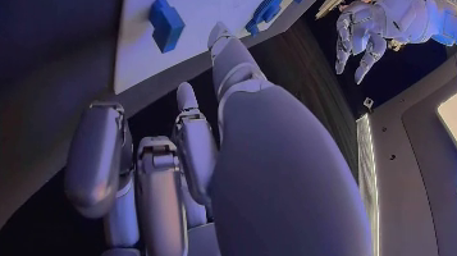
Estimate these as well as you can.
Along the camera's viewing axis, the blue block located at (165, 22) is 9.4 cm out.
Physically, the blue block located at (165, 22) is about 2.9 cm in length.
